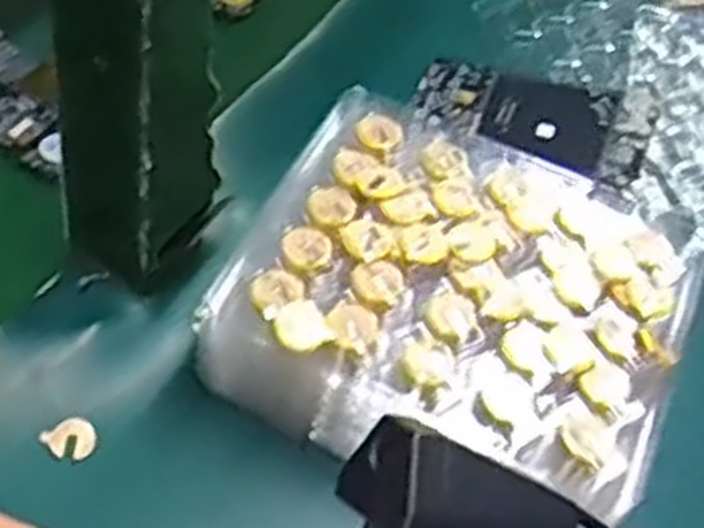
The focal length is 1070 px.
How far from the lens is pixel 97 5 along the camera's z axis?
351 millimetres

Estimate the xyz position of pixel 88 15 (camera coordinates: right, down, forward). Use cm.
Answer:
(-8.9, -8.4, 35.6)

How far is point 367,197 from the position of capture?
44.3cm

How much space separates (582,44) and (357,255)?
25.8 cm

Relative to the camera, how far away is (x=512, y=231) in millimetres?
449

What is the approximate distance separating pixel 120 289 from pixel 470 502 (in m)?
0.213

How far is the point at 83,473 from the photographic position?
16.66 inches

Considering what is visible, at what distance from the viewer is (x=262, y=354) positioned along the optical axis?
41.7 cm

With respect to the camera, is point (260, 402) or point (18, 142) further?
point (18, 142)

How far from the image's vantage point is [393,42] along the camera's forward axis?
23.78 inches

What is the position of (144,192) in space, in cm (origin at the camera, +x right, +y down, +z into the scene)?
(-8.0, -2.7, 41.0)

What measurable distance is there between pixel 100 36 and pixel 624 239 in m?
0.235

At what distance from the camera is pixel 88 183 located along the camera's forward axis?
0.419 meters

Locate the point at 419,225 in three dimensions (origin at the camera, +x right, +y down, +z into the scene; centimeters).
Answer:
(2.7, -1.6, 43.7)

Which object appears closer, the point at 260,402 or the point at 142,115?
the point at 142,115

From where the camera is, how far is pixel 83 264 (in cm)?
45.6

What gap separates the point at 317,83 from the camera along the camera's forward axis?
1.893 ft

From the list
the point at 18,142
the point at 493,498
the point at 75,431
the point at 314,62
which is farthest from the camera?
the point at 314,62

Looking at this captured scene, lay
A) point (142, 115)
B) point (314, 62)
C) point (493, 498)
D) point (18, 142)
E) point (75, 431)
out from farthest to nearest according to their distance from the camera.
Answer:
1. point (314, 62)
2. point (18, 142)
3. point (75, 431)
4. point (142, 115)
5. point (493, 498)

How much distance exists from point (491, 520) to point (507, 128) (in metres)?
0.291

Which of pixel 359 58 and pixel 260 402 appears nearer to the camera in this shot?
pixel 260 402

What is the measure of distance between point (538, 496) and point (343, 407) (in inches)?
4.42

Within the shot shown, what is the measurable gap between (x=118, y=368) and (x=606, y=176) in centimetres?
25.8
